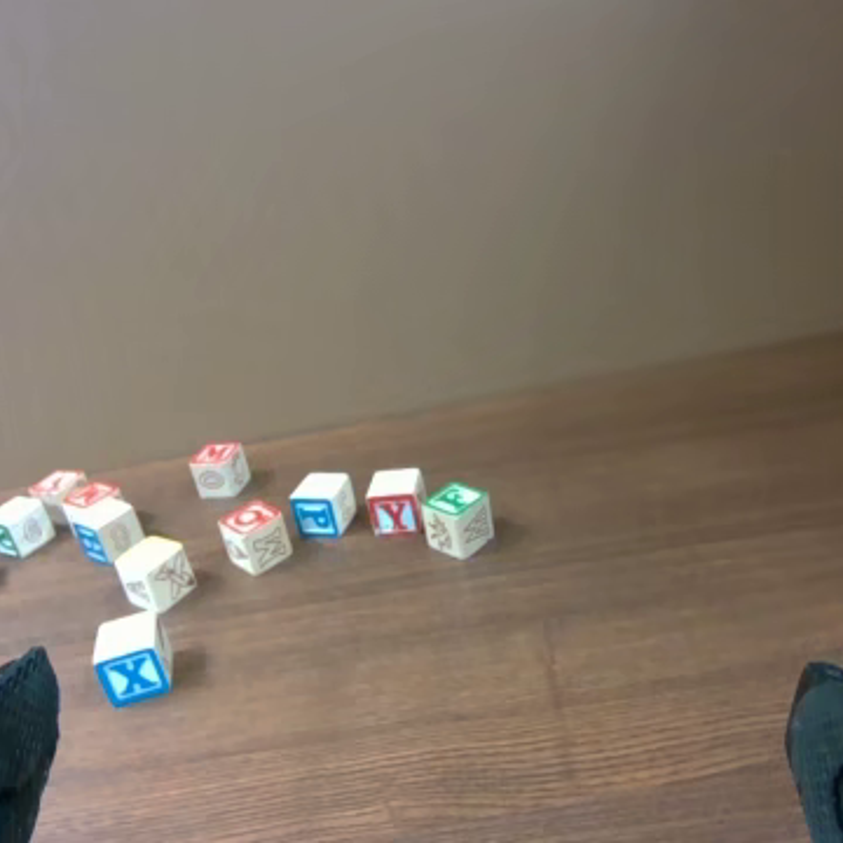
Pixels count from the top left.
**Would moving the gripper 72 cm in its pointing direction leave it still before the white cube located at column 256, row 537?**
No

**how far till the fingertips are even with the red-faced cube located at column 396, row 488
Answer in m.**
0.333 m

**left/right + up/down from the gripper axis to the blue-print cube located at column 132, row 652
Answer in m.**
0.142 m to the left, 0.182 m down

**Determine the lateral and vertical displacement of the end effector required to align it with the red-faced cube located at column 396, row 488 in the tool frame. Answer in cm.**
1.9 cm to the left, 16.0 cm down

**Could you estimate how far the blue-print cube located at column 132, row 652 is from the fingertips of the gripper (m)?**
0.314 m

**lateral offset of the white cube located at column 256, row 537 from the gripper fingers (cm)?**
10.2 cm to the left

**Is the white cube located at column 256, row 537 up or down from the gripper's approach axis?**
Down

